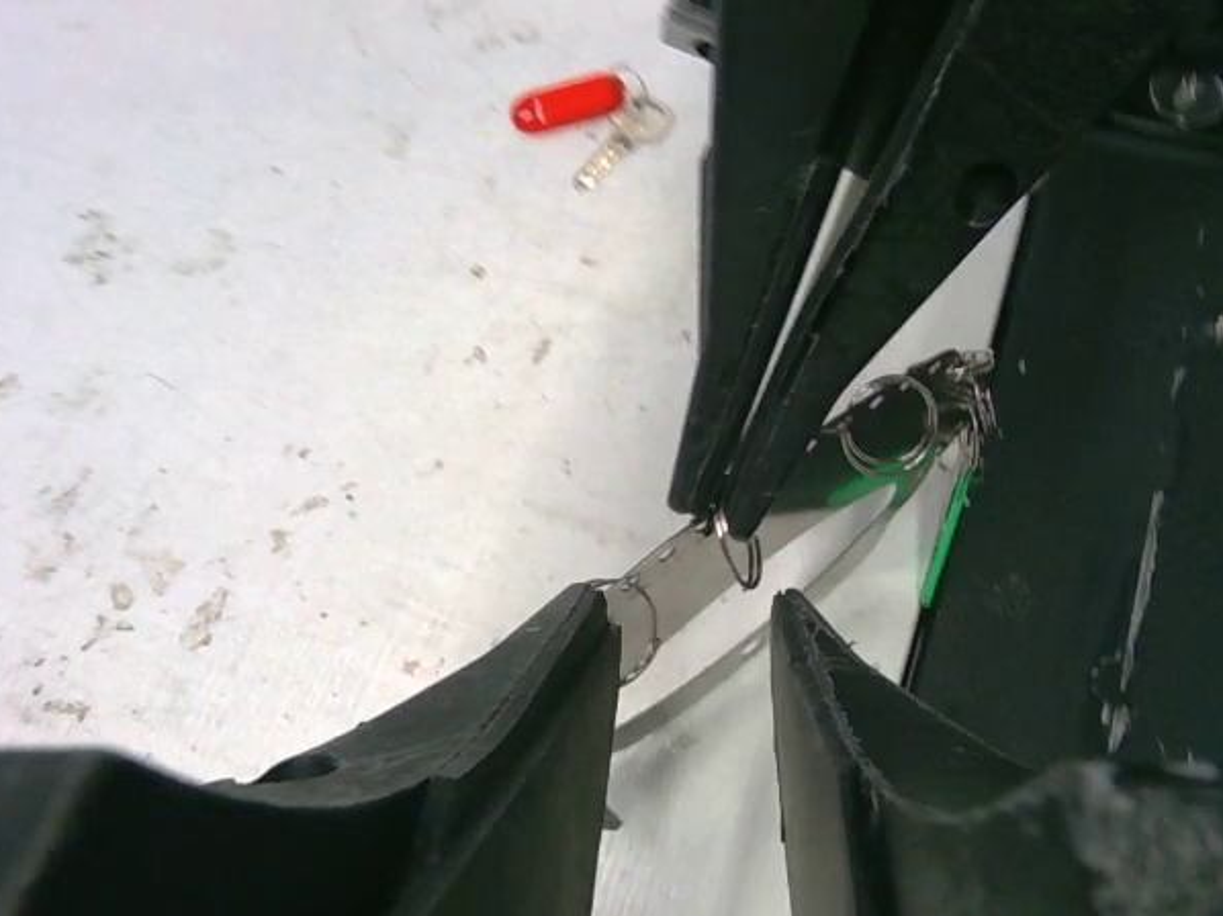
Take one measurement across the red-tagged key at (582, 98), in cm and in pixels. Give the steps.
Real span ≈ 4.9 cm
Edge pixels: (512, 117), (624, 87)
Apparent span = sqrt((624 - 512)^2 + (117 - 87)^2) = 116 px
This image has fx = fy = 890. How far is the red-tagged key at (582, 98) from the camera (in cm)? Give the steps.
Distance = focal length * real span / apparent span = 890 * 4.9 / 116 = 37.6 cm
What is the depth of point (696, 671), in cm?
28.5
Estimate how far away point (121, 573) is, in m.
0.304
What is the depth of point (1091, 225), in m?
0.340
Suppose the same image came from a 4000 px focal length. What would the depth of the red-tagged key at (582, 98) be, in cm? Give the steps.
Distance = focal length * real span / apparent span = 4000 * 4.9 / 116 = 169.0 cm
